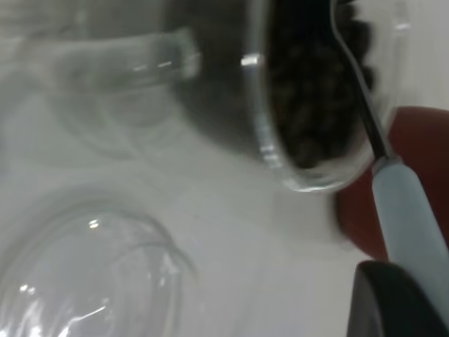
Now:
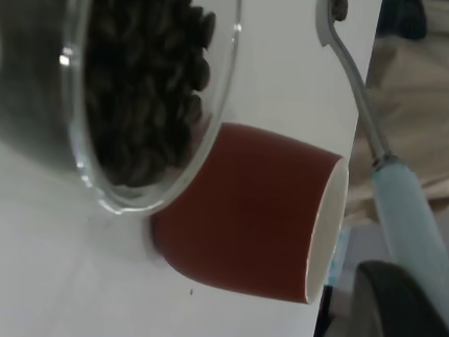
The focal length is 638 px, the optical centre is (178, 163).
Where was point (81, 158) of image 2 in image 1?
[265, 141]
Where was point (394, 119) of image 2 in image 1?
out of view
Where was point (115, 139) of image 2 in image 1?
[294, 124]
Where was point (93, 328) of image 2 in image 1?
[290, 300]
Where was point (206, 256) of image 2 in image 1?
hidden
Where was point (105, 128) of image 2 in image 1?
[285, 116]
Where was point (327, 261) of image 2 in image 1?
out of view
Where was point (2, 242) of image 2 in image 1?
[205, 219]
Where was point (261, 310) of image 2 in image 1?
out of view
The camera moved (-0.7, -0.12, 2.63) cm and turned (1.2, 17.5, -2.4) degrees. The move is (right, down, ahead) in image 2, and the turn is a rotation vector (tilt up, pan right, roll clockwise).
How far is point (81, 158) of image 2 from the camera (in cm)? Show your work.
Same point in image 1: (265, 141)
Lens distortion: small
Without the rotation = (265, 141) rotated by (-1.2, -17.5, 2.4) degrees = (69, 154)
Shift in x = 69 - 81 = -12 px
Pixels from centre = 69 - 178 = -109 px
Depth = (focal length * move right - pixels from centre * move ahead) / shift = (638 * (-0.7) - (-109) * 2.63) / (-12) = (-446.6 - (-286.67)) / (-12) = -159.93 / (-12) = 13.3 cm
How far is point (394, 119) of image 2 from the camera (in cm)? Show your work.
Same point in image 1: out of view, so can't triangulate
Estimated depth: about 119.6 cm
